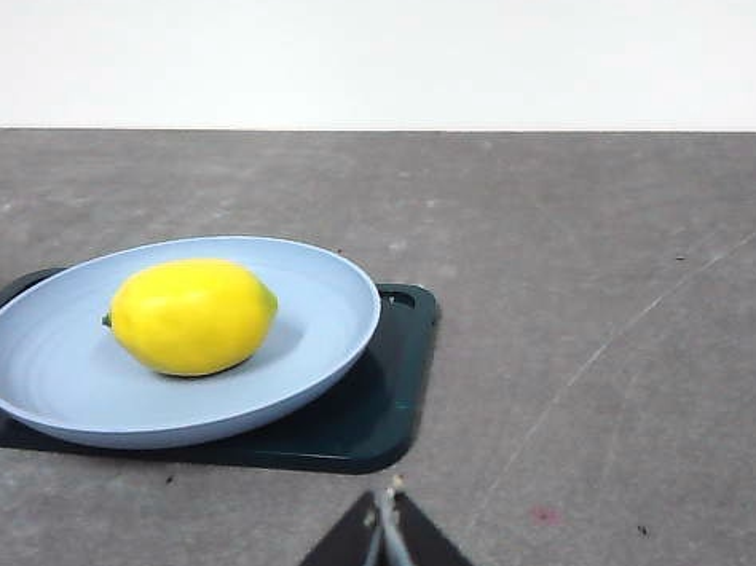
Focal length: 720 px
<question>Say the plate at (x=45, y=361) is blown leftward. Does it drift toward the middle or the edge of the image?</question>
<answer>The edge</answer>
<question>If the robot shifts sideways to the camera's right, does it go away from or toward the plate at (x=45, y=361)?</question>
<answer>Away from</answer>
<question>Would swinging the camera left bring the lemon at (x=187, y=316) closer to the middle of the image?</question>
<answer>Yes</answer>
